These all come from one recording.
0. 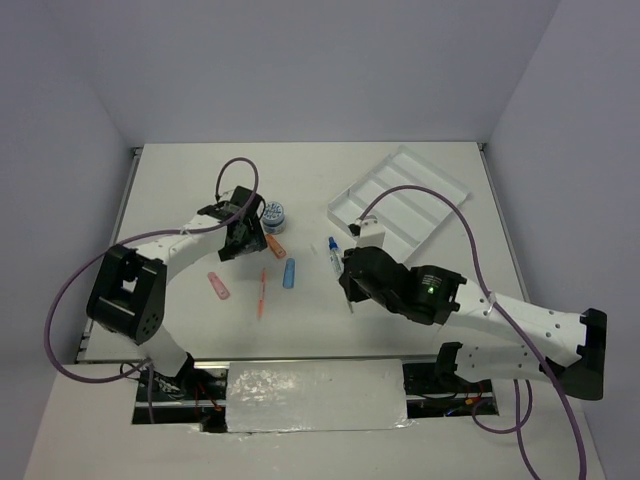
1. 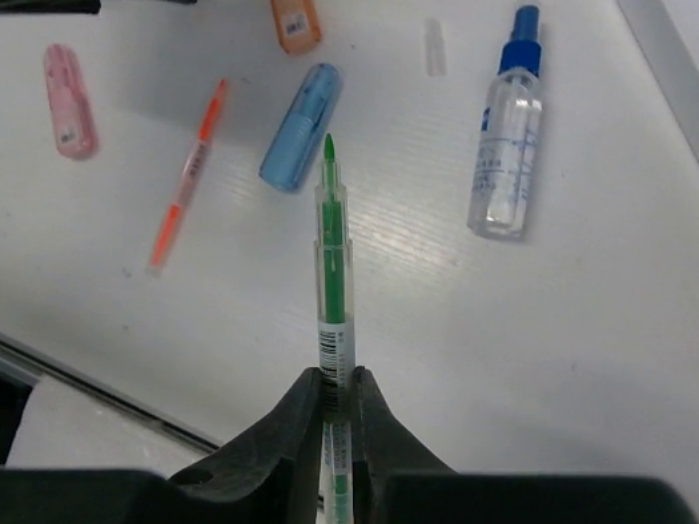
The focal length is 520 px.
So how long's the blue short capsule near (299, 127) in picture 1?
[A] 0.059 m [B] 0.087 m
B
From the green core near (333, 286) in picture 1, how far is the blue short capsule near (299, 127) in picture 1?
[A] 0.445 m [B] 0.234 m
B
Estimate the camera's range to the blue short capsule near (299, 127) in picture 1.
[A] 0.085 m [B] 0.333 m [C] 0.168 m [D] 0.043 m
B
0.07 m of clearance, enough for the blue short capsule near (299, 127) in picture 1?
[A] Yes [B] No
A
